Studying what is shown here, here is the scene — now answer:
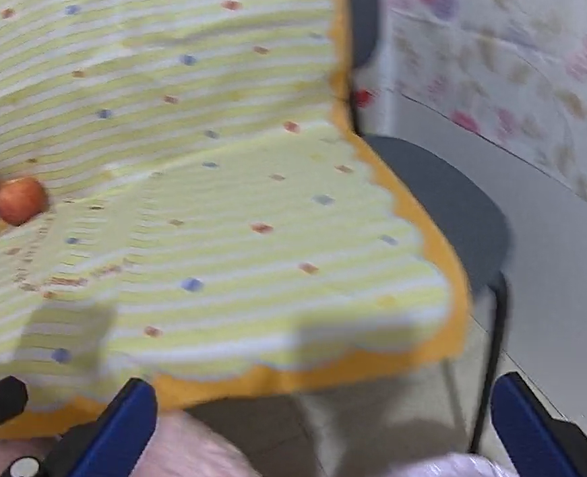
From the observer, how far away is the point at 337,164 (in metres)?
0.516

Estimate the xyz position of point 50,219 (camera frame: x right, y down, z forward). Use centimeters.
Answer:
(-33.6, -3.2, 50.6)

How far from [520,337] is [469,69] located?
523 millimetres

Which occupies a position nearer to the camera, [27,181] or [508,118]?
[27,181]

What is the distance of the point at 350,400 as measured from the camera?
2.466 feet

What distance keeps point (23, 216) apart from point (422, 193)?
0.539 metres

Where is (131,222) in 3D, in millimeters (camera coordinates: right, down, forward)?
(-180, -19, 437)

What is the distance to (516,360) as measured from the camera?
749 mm

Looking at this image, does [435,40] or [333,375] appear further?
[435,40]

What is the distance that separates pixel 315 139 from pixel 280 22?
0.181m

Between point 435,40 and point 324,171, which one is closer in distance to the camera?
point 324,171

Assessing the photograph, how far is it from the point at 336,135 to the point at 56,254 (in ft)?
1.375

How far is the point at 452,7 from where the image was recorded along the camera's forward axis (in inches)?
24.45

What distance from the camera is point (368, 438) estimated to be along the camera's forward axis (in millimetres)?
682

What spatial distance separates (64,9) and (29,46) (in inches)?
2.75

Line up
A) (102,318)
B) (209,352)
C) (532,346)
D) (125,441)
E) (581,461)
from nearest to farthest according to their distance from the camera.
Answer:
(581,461) → (125,441) → (209,352) → (102,318) → (532,346)

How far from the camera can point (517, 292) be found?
2.312 ft

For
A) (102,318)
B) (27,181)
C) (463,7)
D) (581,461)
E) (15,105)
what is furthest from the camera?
(463,7)

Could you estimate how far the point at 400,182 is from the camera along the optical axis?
45.1cm

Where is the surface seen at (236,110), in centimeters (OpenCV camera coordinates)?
(-8.5, -18.8, 58.5)

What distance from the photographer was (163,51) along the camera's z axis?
51.0cm

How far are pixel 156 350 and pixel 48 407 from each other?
0.111 metres

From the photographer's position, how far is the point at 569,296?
1.877ft
